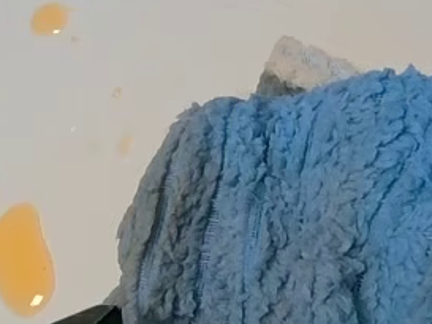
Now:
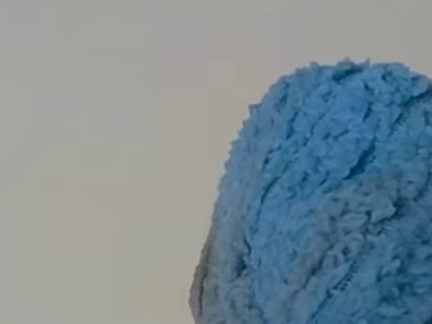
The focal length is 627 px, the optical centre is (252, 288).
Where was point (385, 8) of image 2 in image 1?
out of view
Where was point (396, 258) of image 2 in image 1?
moved
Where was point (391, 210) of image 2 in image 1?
moved
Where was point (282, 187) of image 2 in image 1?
moved
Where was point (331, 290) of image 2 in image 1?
moved
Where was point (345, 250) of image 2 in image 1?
moved
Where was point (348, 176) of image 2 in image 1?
moved
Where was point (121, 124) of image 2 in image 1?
out of view
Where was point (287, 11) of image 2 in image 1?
out of view
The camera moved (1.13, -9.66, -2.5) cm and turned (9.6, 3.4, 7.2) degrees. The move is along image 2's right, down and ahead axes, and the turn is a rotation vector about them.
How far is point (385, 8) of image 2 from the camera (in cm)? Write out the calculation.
Match in image 1: out of view, so can't triangulate
Depth ≈ 23.3 cm
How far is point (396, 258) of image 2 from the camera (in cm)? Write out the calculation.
Match in image 1: it moved, so can't triangulate
Depth ≈ 7.8 cm
